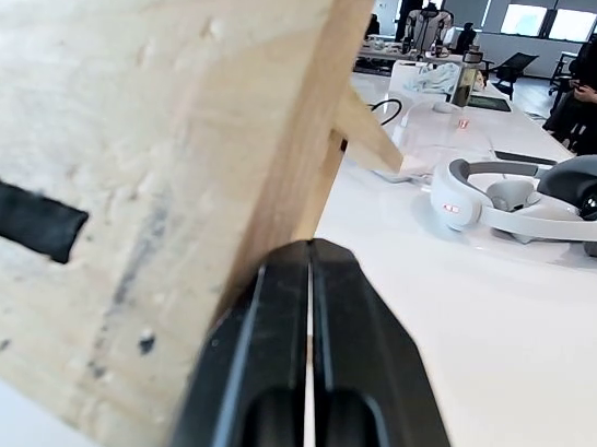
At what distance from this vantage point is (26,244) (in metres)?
0.084

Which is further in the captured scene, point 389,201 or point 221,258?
point 389,201

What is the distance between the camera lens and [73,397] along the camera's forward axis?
0.076 metres

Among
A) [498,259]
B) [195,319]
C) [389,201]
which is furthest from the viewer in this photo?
[389,201]

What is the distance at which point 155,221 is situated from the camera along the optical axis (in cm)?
7.6

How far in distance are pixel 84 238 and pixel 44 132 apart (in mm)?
31

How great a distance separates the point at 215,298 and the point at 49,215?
49 millimetres

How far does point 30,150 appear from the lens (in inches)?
3.42

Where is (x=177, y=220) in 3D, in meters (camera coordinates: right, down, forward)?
(-0.027, -0.001, 0.076)

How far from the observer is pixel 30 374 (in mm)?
80

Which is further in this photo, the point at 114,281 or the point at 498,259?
the point at 498,259

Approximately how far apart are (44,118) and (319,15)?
2.90 inches

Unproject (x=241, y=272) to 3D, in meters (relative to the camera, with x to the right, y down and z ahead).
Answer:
(-0.013, 0.011, 0.075)

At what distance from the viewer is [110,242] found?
7.8 centimetres

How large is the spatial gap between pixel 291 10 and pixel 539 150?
98.6cm

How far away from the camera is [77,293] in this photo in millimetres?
79

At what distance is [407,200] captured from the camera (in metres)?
0.565

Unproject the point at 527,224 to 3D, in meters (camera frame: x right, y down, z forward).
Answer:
(0.278, 0.002, 0.402)

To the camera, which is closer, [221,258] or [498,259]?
[221,258]

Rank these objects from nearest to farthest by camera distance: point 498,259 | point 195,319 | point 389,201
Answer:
1. point 195,319
2. point 498,259
3. point 389,201

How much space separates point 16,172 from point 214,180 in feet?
0.182

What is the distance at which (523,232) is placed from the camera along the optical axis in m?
0.407

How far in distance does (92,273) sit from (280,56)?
0.067 metres
